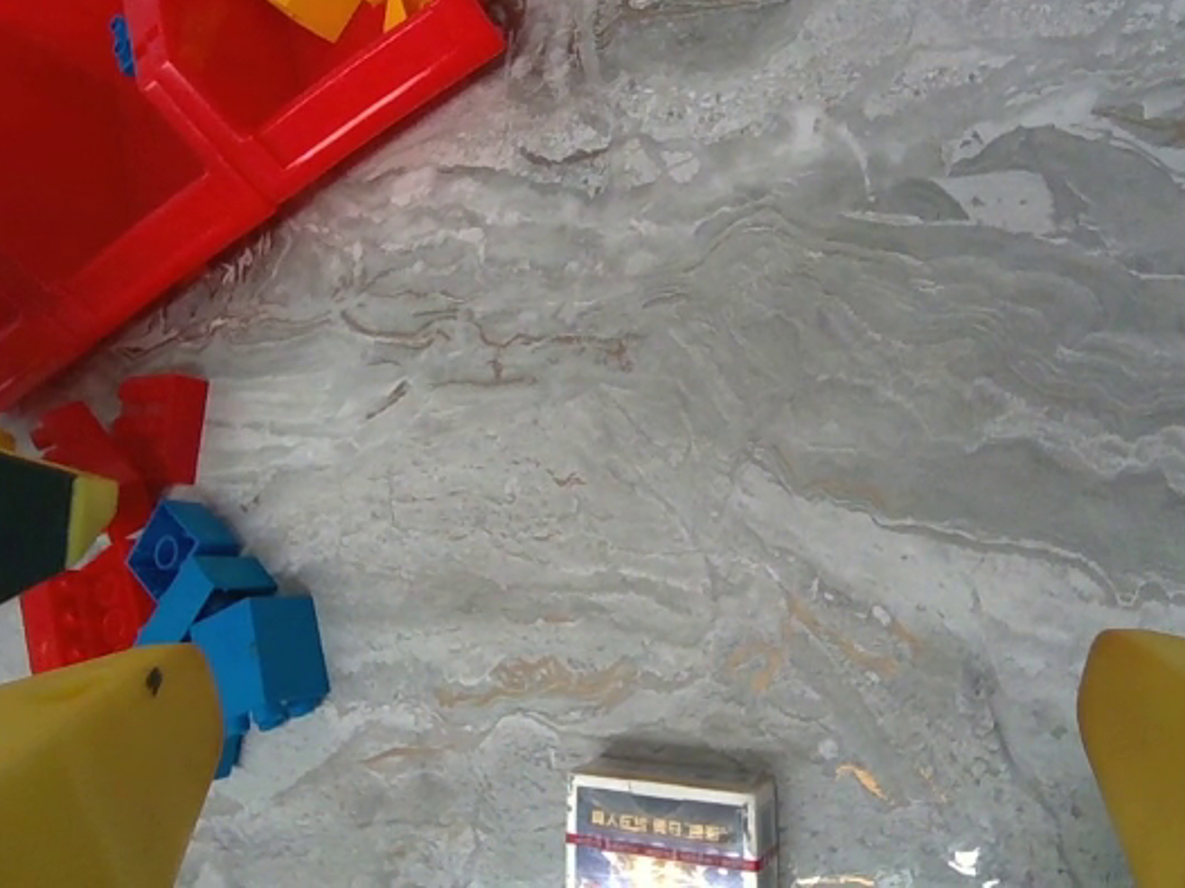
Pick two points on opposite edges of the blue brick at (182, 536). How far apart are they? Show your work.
Physical span: about 4.1 cm
Edge pixels: (129, 567), (217, 517)
Span in the image = sqrt((217 - 129)^2 + (567 - 517)^2) = 101 px
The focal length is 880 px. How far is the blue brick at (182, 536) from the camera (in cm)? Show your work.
Depth = focal length * physical span / span in the image = 880 * 4.1 / 101 = 35.7 cm
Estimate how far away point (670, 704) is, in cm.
27.5
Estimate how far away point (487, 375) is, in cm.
33.4
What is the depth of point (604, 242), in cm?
32.5
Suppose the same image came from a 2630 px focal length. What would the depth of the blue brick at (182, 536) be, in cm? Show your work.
Depth = focal length * physical span / span in the image = 2630 * 4.1 / 101 = 106.8 cm
